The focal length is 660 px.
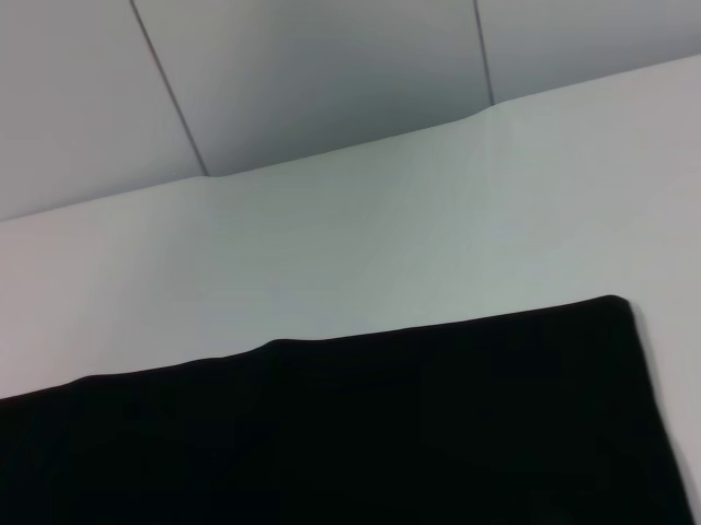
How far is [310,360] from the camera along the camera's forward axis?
1.534 feet

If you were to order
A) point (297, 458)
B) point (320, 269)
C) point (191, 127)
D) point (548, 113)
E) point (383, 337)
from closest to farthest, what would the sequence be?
point (297, 458)
point (383, 337)
point (320, 269)
point (548, 113)
point (191, 127)

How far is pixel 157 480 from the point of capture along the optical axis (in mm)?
410

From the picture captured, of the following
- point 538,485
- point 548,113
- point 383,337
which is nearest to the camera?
point 538,485

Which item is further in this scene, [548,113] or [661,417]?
[548,113]

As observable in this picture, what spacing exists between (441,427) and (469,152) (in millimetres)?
397

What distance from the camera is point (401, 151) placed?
0.766m

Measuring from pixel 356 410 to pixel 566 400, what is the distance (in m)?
0.124

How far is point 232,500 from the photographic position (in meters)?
0.379

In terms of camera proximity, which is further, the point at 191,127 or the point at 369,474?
the point at 191,127

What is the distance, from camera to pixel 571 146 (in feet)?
2.130

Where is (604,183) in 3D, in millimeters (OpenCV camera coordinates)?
(210, -69, 567)

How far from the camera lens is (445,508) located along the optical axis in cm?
33.3

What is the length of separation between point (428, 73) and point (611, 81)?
20.6 centimetres

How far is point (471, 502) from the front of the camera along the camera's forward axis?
0.331 meters

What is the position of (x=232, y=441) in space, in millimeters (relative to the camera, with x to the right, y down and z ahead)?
(-78, 112, 420)

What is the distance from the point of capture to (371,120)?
0.823 metres

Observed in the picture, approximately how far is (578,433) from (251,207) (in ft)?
1.615

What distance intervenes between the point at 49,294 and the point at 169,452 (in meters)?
0.355

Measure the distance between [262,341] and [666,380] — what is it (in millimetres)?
282

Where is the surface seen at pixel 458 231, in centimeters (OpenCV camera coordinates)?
(8.7, -2.9, 57.0)

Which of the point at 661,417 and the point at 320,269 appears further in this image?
the point at 320,269

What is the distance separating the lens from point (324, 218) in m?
0.670
